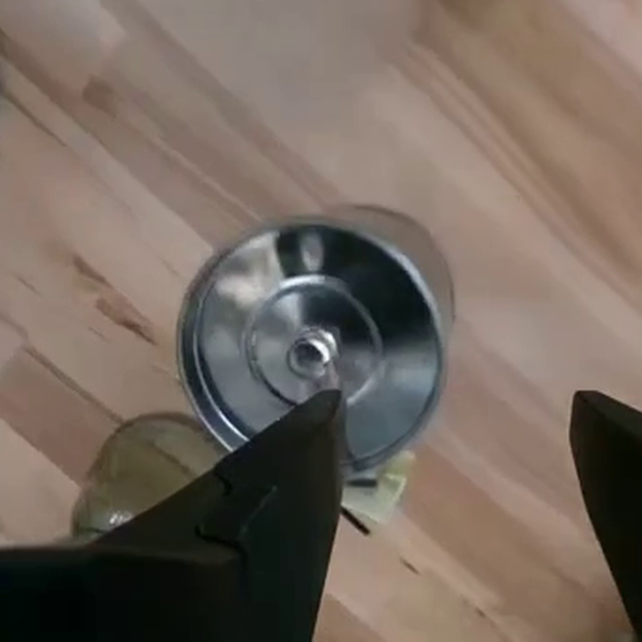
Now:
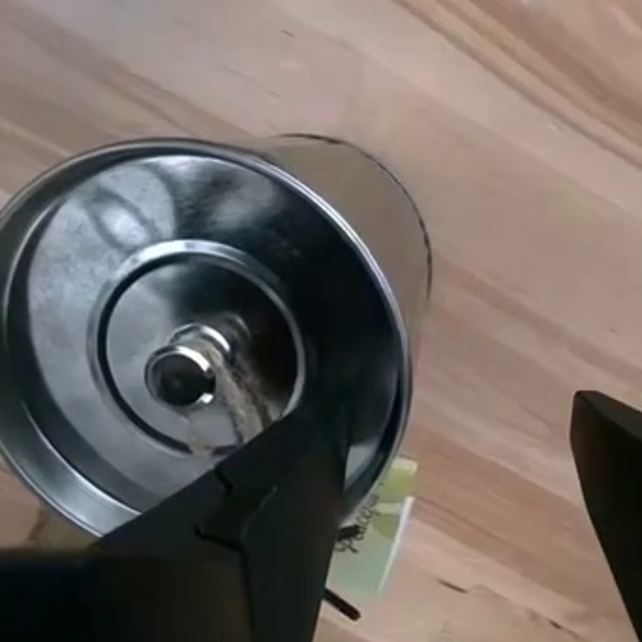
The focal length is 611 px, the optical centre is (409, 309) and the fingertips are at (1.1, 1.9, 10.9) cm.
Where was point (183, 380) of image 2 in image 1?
[307, 359]
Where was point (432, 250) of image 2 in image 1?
[455, 310]
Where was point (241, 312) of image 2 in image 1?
[341, 326]
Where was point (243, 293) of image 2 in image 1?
[347, 315]
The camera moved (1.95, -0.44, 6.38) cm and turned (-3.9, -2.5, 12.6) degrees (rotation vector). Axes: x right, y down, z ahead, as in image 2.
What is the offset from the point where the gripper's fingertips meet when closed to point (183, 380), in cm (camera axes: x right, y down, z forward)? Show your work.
In image 1: (307, 359)
Lens distortion: small
Without the rotation = (307, 359) rotated by (3.9, 2.5, -12.6) degrees = (343, 335)
Shift in x = 343 - 183 = 160 px
Pixels from centre = 343 - 409 = -66 px
Depth = (focal length · move right - pixels from centre · move ahead) / shift = (611 · 1.95 - (-66) · 6.38) / 160 = (1191.45 - (-421.08)) / 160 = 1612.53 / 160 = 10.1 cm
Right of the camera = (x - centre x) · depth / focal length = (183 - 409) · 10.1 / 611 = -3.7 cm
Down from the camera = (y - centre y) · depth / focal length = (380 - 309) · 10.1 / 611 = 1.2 cm
Offset = (right, down, depth) - fingertips = (-3.7, 1.2, 10.1) - (1.1, 1.9, 10.9) = (-4.8, -0.7, -0.8) cm
Between the fingers? maybe
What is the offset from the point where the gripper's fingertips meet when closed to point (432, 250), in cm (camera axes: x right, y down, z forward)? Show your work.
In image 1: (455, 310)
Lens distortion: small
Without the rotation = (455, 310) rotated by (3.9, 2.5, -12.6) degrees = (476, 256)
Shift in x = 476 - 432 = 44 px
Pixels from centre = 476 - 409 = 67 px
Depth = (focal length · move right - pixels from centre · move ahead) / shift = (611 · 1.95 - 67 · 6.38) / 44 = (1191.45 - 427.46) / 44 = 763.99 / 44 = 17.4 cm
Right of the camera = (x - centre x) · depth / focal length = (432 - 409) · 17.4 / 611 = 0.7 cm
Down from the camera = (y - centre y) · depth / focal length = (250 - 309) · 17.4 / 611 = -1.7 cm
Offset = (right, down, depth) - fingertips = (0.7, -1.7, 17.4) - (1.1, 1.9, 10.9) = (-0.4, -3.6, 6.5) cm
Between the fingers? no
